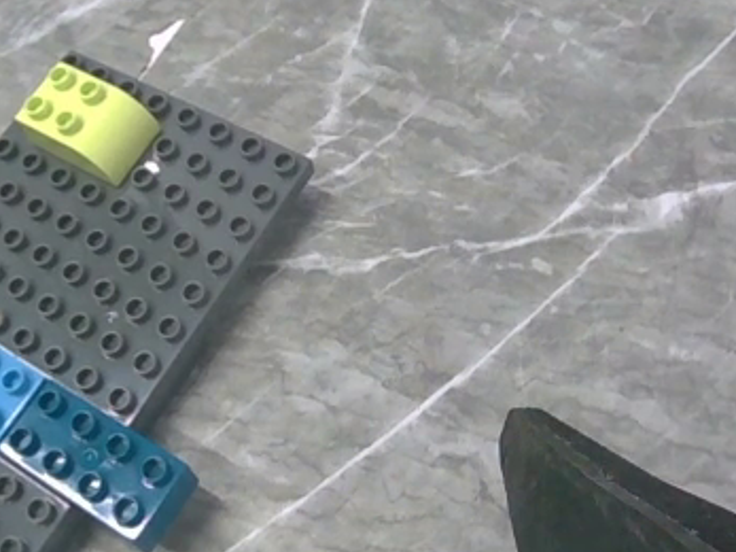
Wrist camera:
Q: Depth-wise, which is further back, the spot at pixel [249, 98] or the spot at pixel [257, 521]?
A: The spot at pixel [249, 98] is further.
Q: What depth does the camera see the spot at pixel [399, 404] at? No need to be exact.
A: Roughly 34 cm from the viewpoint.
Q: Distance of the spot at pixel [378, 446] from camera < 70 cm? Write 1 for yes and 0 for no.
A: 1
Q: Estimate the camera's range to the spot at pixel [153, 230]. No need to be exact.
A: 35 cm or so.
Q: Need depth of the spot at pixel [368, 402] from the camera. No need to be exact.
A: Maybe 34 cm.
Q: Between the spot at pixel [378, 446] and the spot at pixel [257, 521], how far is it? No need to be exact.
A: Straight line: 5 cm.
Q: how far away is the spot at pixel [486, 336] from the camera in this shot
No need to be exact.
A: About 35 cm from the camera.
